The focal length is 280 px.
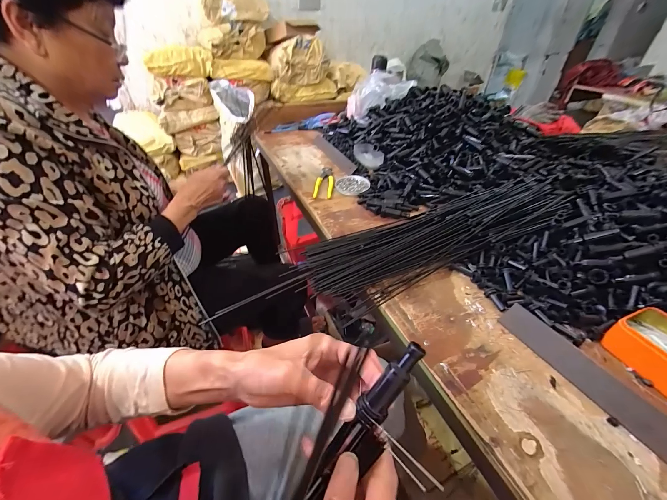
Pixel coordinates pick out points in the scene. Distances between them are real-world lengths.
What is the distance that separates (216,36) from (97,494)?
224.2cm

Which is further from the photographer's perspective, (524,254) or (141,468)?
(524,254)

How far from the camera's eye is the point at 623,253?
1.481ft

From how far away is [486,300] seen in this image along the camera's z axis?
0.455m

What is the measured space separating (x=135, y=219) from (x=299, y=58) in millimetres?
1727

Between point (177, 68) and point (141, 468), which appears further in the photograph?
point (177, 68)

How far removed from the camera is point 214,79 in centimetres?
189.3

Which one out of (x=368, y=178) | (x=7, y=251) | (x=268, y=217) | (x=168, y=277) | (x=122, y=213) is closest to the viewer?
(x=7, y=251)

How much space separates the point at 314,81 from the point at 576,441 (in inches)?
88.09

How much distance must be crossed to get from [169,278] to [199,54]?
74.48 inches

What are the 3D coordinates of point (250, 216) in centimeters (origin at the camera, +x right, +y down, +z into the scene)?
(-30.2, -12.0, 101.7)

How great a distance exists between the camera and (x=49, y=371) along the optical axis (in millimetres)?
284

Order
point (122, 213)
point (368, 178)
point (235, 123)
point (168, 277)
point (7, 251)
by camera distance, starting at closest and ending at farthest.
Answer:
point (7, 251), point (122, 213), point (168, 277), point (368, 178), point (235, 123)

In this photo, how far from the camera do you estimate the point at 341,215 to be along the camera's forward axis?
65.6cm

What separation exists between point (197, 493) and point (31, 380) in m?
0.222

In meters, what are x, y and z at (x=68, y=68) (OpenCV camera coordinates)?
(-0.435, -0.299, 0.459)

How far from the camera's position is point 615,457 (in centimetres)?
29.4

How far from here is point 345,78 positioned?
2.032 meters

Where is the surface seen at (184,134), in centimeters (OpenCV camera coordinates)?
(-106.0, -81.7, 198.4)

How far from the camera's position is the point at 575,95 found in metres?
1.872

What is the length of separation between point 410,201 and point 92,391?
63.8 centimetres

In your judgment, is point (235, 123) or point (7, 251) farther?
point (235, 123)

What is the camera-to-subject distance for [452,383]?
35.4cm
